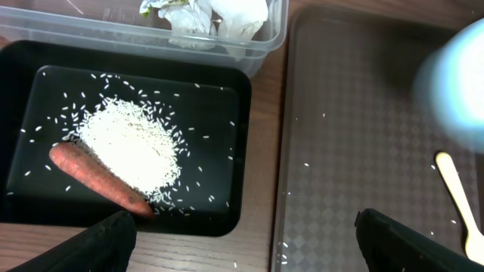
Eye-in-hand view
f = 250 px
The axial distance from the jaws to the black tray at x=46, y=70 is 229 mm.
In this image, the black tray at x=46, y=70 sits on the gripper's left.
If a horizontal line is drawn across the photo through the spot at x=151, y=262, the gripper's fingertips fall above it.
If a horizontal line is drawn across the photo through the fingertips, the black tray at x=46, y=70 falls above it.
